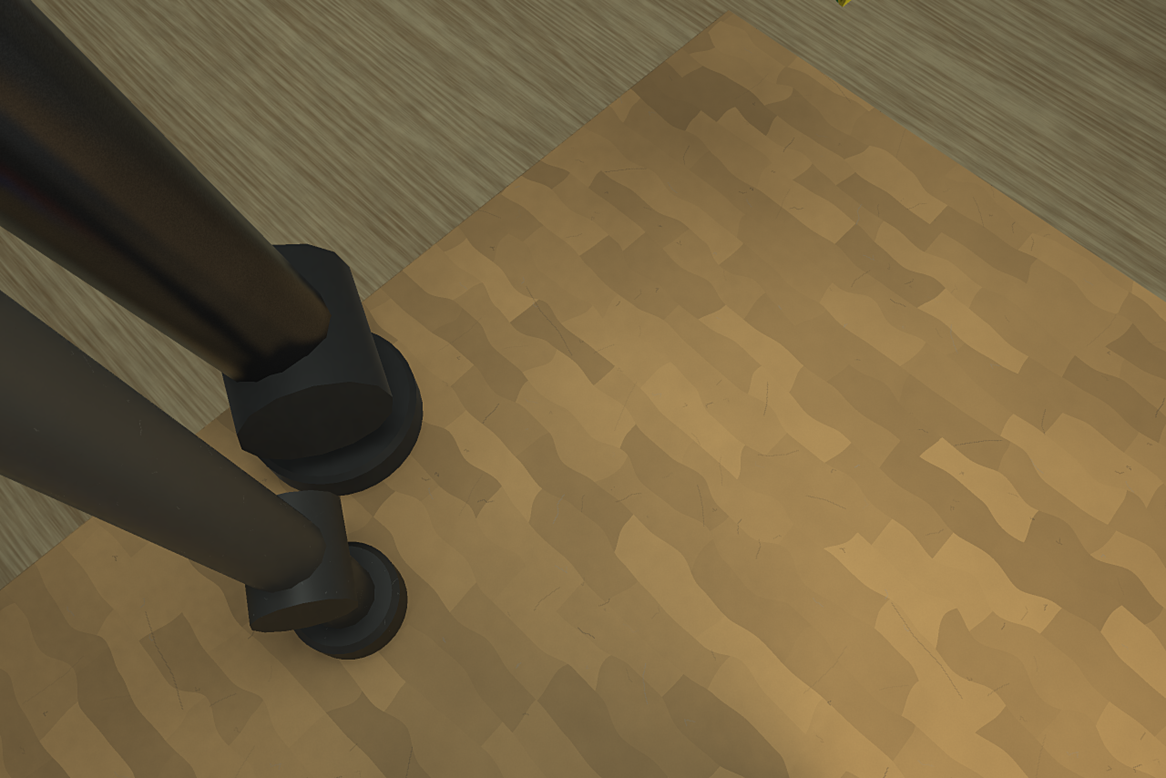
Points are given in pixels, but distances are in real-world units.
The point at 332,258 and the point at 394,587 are 204 millimetres apart.
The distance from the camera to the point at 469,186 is 1515 millimetres.
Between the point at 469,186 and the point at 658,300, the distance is 959 millimetres.
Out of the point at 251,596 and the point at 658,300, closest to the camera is the point at 251,596.
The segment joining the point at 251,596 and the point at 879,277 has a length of 497 millimetres.
